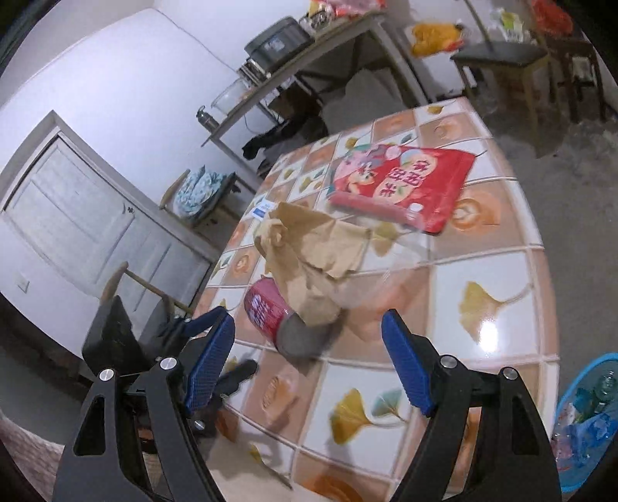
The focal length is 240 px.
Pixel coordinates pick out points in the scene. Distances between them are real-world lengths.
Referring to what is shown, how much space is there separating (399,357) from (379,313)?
12.8cm

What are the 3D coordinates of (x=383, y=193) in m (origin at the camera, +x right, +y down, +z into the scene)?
(0.097, -0.078, 0.282)

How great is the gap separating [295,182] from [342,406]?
47.4 centimetres

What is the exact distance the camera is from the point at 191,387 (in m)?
0.064

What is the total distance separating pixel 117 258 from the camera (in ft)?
4.568

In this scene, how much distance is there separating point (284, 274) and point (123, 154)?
5.979 ft

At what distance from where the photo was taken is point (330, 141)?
55.6 centimetres

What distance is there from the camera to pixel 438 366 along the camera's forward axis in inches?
2.65

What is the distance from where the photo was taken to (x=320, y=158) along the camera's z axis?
532mm

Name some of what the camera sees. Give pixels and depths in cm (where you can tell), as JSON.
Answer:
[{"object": "red packet", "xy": [402, 185], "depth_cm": 26.6}, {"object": "can", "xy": [270, 313], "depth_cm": 21.3}, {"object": "blue bin", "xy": [587, 417]}, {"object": "bag", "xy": [309, 247], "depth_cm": 30.2}]

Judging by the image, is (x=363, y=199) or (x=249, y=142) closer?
(x=363, y=199)

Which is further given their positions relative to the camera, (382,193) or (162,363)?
(382,193)

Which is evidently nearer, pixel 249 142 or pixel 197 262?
pixel 249 142

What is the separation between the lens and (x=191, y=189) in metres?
1.515

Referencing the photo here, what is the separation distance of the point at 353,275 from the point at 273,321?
0.107m

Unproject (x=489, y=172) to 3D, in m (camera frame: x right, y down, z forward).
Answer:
(0.211, -0.095, 0.201)

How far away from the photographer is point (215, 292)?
0.462 meters

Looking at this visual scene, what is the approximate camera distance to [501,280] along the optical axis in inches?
5.70
